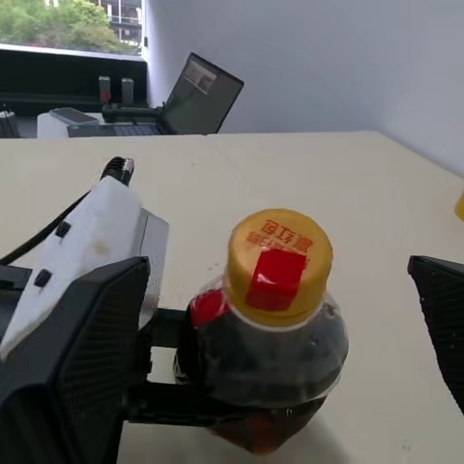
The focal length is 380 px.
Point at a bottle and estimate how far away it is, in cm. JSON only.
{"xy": [263, 342], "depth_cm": 11.9}
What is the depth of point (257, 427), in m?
0.151
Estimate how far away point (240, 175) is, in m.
0.512
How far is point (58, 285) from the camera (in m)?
0.102
